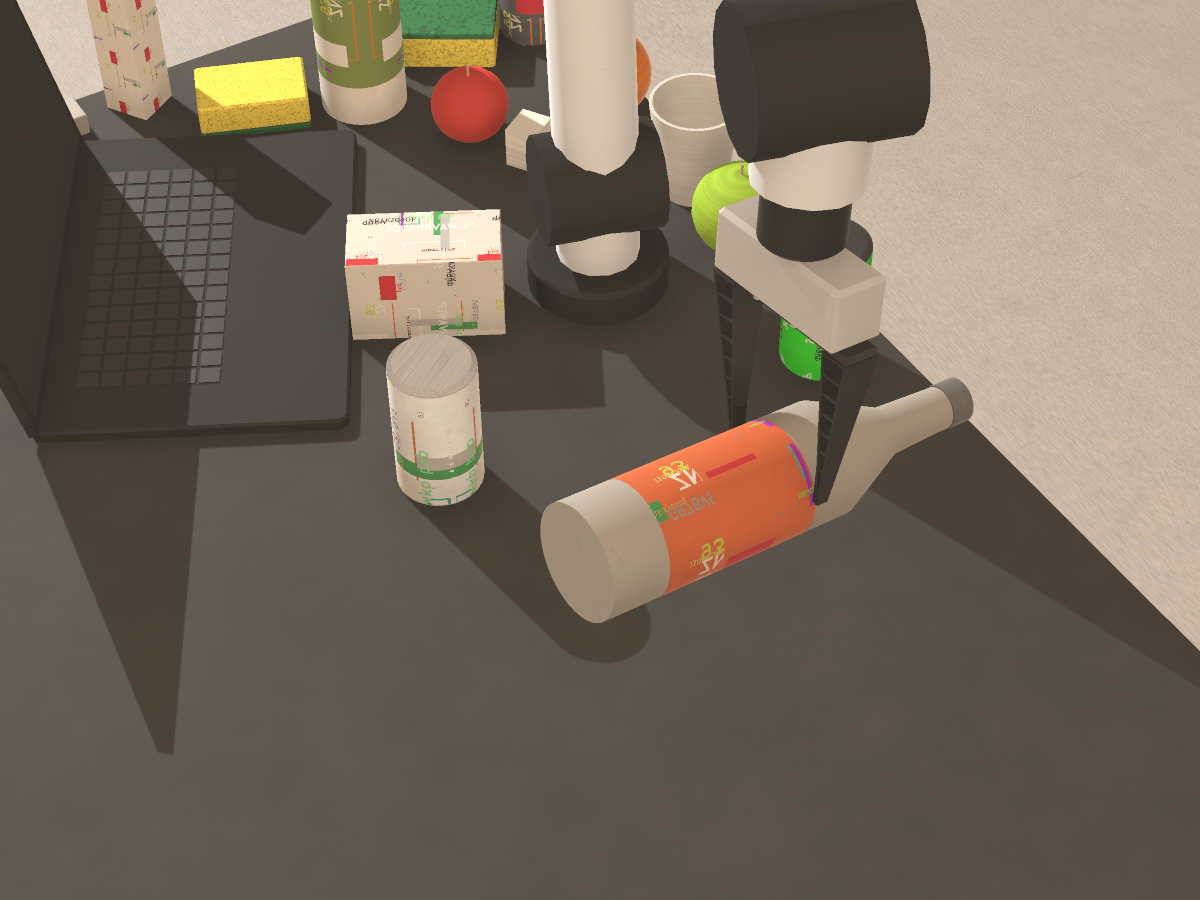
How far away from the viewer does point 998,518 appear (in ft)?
5.732

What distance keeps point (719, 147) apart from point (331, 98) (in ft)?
1.186

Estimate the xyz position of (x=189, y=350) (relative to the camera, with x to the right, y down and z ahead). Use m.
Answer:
(-0.325, -0.079, 1.862)

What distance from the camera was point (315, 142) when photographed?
6.700 ft

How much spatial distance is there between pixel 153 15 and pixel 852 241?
2.199ft

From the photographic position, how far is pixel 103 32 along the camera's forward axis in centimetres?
203.1

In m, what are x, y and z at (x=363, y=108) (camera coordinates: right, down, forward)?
(-0.207, -0.300, 2.065)

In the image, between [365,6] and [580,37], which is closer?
[580,37]

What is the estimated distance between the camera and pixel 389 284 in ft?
6.051

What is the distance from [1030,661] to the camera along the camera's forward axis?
1653mm

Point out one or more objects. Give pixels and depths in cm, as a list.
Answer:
- cup [689, 131]: 192.4 cm
- bottle [723, 500]: 138.9 cm

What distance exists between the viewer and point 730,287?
1.421 meters

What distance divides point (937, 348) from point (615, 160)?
1.227 m

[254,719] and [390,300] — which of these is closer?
[254,719]

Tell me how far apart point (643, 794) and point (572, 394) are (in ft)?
1.260

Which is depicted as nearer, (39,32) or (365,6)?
(365,6)

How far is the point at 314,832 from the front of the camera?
1558mm

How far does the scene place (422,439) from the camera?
5.595ft
